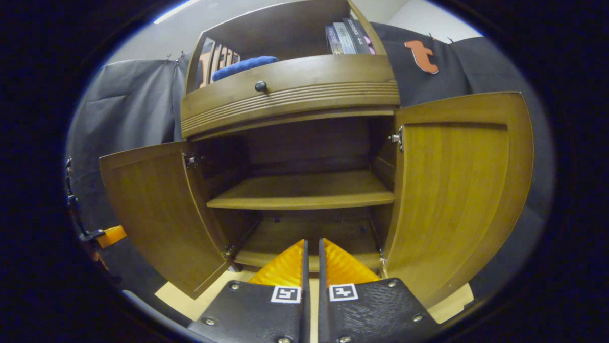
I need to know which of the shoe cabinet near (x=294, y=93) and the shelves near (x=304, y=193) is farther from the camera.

The shelves.

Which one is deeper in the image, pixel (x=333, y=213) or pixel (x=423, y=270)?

Pixel (x=333, y=213).

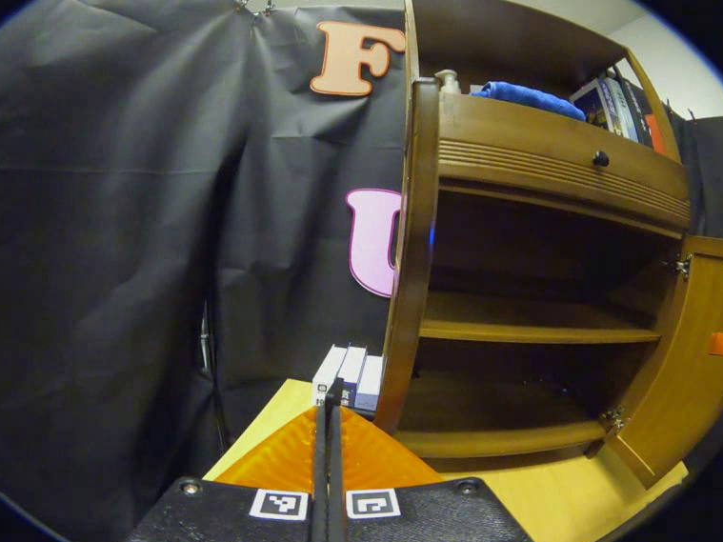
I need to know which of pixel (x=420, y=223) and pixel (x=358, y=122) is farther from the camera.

Pixel (x=358, y=122).

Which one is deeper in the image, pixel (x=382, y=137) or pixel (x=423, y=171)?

Pixel (x=382, y=137).

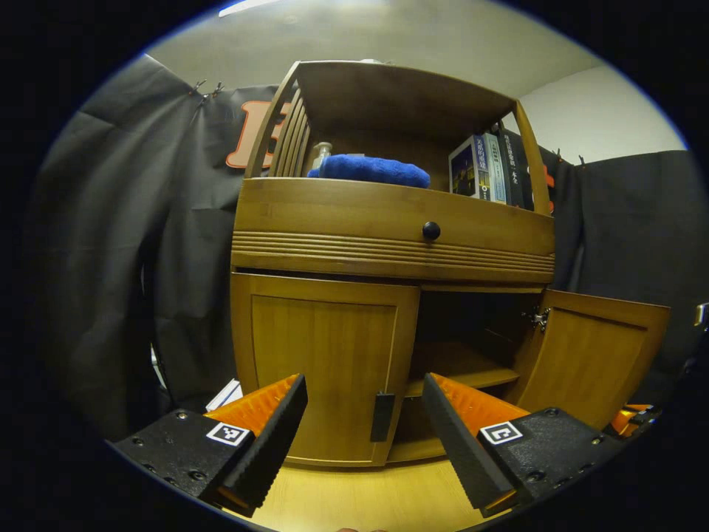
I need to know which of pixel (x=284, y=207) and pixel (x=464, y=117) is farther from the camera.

Pixel (x=464, y=117).

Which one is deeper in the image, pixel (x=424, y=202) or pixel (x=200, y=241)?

Pixel (x=200, y=241).

